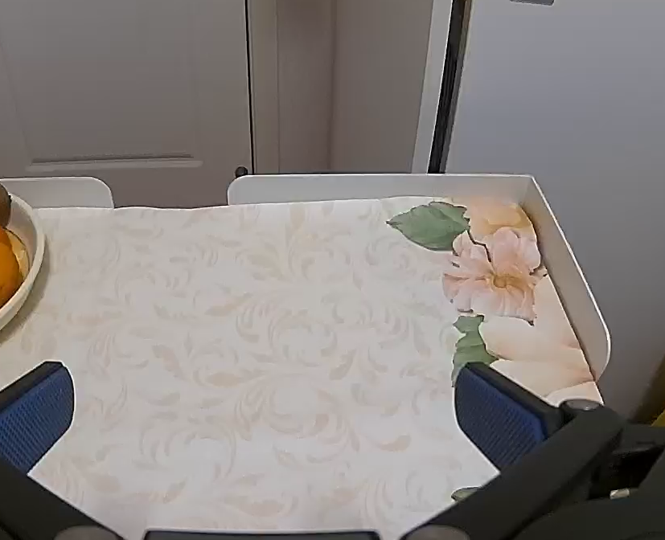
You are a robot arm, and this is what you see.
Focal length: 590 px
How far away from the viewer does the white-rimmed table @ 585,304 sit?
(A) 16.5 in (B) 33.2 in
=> A
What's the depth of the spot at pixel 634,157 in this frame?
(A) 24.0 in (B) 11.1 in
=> A
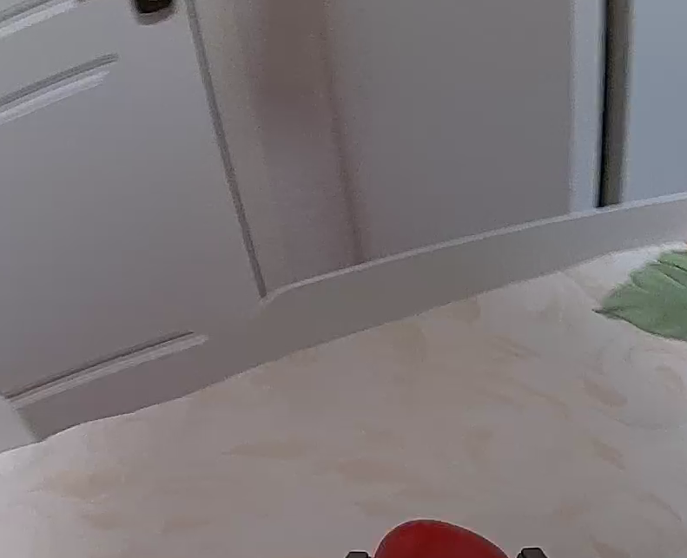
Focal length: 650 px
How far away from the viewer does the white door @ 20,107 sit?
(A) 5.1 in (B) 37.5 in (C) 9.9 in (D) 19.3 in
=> B
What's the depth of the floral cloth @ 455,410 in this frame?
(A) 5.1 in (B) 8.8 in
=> B
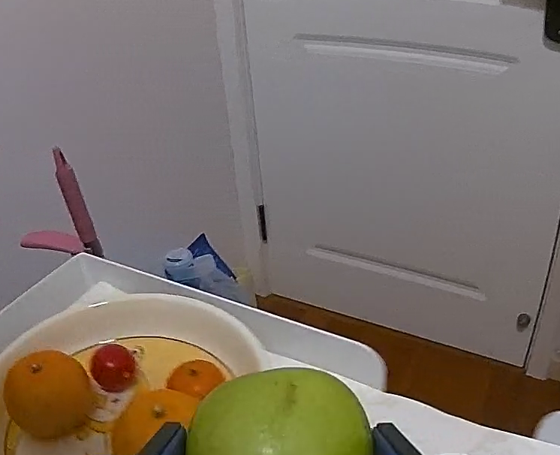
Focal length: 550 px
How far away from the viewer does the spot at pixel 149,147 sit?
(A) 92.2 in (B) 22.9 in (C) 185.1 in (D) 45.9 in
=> D
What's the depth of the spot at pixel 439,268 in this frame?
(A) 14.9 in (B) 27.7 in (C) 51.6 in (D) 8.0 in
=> C
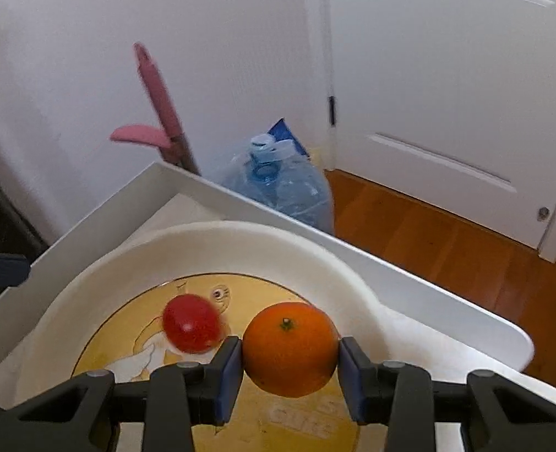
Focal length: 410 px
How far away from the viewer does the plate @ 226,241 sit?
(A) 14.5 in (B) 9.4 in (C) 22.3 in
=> B
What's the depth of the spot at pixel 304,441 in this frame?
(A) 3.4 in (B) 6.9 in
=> B
